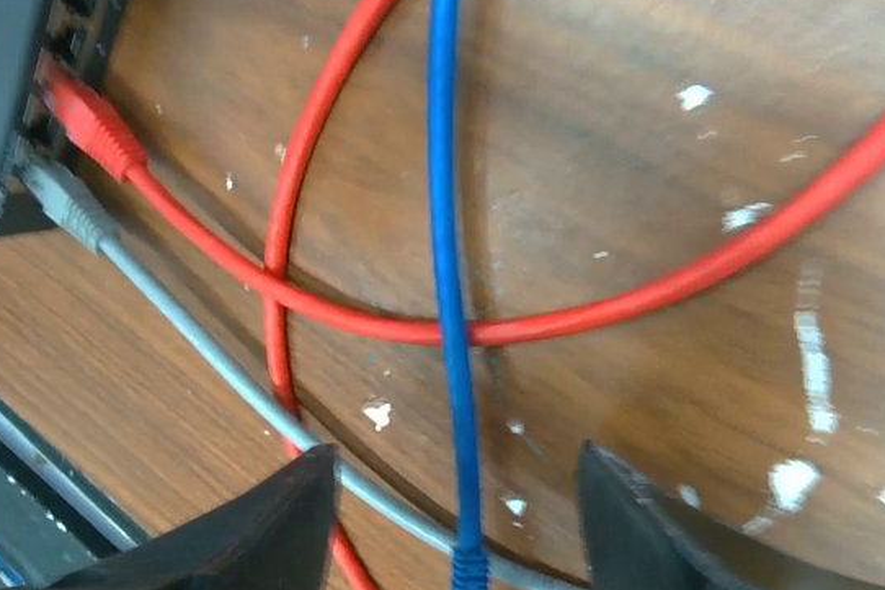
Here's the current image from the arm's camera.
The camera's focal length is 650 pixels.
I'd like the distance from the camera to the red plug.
The camera is 17.9 cm from the red plug.
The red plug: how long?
close to 3.6 cm
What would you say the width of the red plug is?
Approximately 1.6 cm.
